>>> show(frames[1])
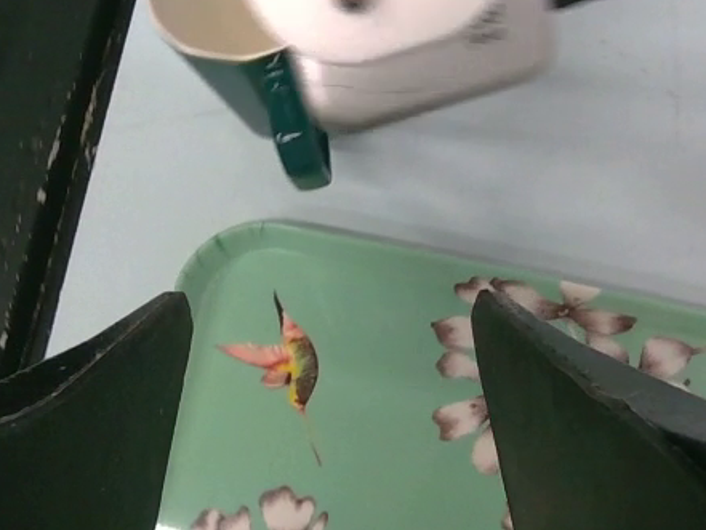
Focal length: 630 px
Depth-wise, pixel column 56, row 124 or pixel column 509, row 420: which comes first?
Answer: Pixel column 509, row 420.
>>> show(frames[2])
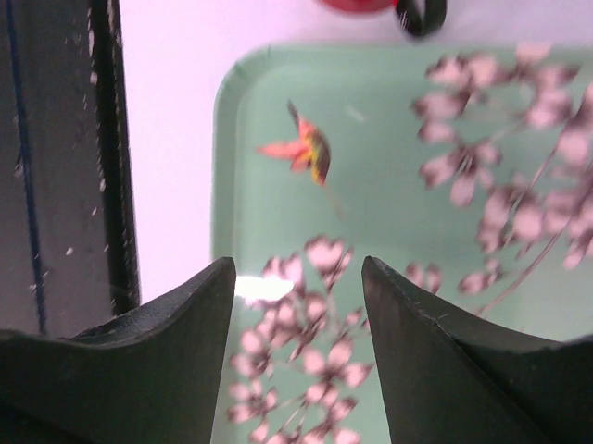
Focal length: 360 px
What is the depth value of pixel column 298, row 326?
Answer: 0.257 m.
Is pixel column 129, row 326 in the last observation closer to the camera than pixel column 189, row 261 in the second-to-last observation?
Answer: Yes.
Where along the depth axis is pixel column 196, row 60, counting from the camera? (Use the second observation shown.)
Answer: 0.249 m.
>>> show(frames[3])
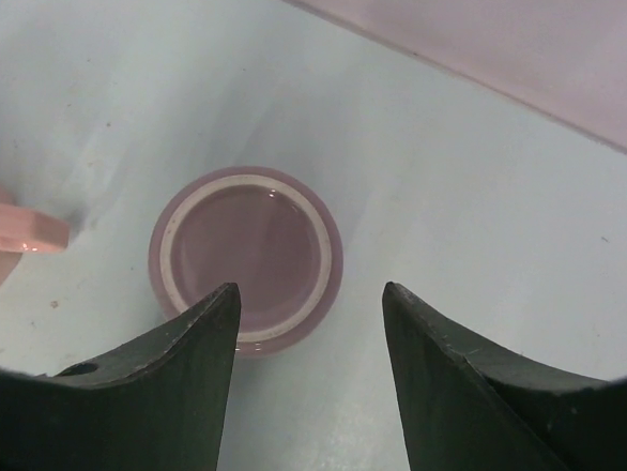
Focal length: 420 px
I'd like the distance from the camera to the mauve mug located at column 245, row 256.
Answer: 0.177 m.
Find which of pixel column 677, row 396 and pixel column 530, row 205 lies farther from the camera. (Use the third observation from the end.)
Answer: Pixel column 530, row 205.
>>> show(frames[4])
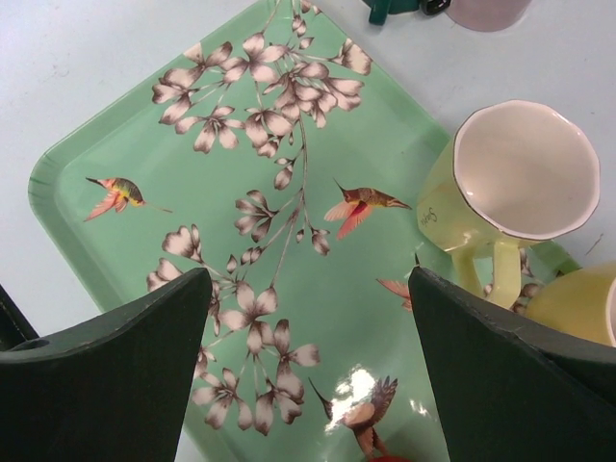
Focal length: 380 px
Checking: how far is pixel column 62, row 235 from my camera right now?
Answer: 0.309 m.
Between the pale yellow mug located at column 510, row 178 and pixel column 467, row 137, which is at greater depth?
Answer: The pale yellow mug located at column 510, row 178.
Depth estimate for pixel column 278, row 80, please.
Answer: 0.345 m.
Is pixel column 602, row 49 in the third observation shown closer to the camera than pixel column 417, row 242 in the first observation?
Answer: Yes.
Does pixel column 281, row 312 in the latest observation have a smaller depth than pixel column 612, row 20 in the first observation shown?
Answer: Yes.
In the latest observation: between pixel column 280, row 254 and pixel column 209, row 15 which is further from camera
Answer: Pixel column 209, row 15.
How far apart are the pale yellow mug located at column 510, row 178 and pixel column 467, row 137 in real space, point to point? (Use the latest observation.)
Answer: 0.078 m.
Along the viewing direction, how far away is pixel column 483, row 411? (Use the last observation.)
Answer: 0.088 m.
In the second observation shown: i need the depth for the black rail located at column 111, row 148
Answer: 0.264 m.
